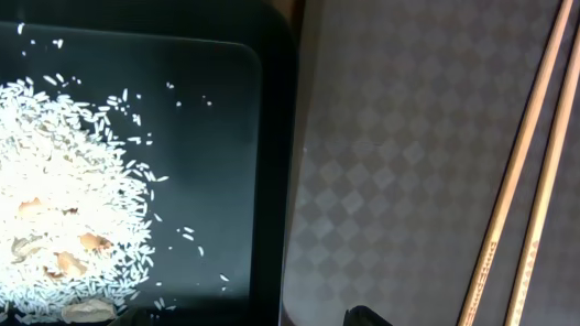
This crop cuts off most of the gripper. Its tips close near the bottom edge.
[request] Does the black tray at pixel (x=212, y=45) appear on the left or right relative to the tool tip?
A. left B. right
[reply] A
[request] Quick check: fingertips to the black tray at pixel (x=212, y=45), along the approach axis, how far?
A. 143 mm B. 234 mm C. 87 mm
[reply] A
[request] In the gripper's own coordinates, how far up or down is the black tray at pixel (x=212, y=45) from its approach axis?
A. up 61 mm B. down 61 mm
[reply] A
